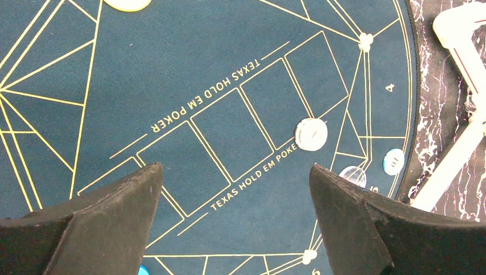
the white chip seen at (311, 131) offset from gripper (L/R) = right by 9.2 cm
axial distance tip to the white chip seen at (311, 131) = 12.1 cm
